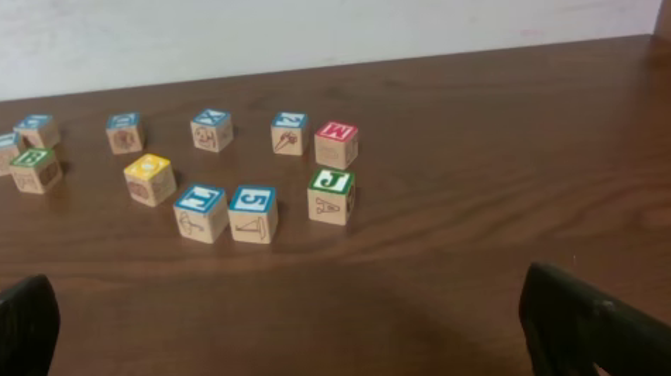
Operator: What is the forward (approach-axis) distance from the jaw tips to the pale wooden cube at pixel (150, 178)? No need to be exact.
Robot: 258 millimetres
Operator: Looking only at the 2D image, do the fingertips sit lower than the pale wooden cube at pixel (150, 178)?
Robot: Yes
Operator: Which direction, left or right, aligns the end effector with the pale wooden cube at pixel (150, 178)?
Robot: Left
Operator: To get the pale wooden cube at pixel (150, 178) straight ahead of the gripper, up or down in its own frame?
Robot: Down
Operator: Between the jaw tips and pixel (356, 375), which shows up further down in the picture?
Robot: Pixel (356, 375)
